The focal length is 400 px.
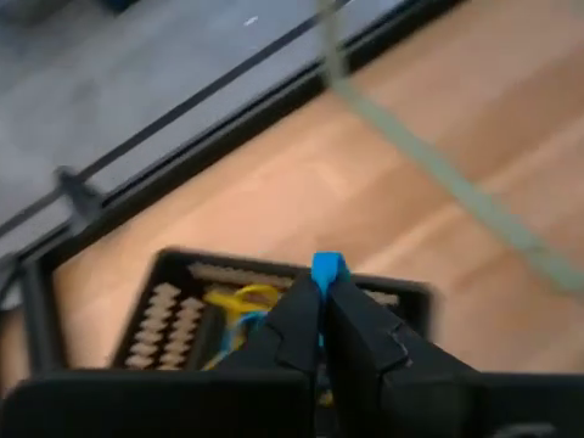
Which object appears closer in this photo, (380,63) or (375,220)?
(375,220)

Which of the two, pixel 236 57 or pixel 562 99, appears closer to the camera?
pixel 562 99

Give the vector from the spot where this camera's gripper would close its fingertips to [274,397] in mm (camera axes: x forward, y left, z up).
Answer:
(-75, 9, 4)

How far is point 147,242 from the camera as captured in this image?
30.3cm

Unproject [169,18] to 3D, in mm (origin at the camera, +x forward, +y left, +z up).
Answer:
(2078, 653, 1066)

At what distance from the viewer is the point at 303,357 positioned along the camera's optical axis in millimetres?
62

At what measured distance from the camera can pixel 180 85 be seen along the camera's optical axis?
1761 millimetres

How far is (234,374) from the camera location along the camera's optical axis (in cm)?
3.5

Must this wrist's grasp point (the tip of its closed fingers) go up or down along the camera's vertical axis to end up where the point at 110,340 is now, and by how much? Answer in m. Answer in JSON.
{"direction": "down", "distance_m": 0.064}

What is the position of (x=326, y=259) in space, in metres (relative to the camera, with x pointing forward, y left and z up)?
(0.106, -0.009, -0.011)

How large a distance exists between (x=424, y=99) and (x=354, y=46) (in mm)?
74

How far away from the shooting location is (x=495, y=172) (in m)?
0.26

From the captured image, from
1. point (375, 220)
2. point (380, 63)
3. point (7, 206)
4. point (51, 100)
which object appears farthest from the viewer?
point (51, 100)

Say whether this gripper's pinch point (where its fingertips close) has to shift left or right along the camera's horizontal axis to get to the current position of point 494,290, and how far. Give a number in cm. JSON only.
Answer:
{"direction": "right", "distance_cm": 10.5}

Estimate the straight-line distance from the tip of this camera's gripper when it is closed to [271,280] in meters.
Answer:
0.10

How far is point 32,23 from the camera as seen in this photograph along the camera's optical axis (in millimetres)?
2505

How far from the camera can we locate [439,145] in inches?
10.89

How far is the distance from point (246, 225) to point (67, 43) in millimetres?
2558

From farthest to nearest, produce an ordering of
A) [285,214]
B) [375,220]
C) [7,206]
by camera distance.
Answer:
[7,206]
[285,214]
[375,220]

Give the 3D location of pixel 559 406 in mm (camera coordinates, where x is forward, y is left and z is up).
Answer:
(36, -24, -17)

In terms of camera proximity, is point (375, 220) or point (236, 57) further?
point (236, 57)

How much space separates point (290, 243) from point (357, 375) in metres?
0.20

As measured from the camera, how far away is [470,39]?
1.037ft

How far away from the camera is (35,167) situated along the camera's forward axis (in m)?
1.75

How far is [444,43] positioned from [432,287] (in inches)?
8.22

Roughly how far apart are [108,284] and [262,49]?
1.65 meters

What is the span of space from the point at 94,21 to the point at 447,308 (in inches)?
106.95
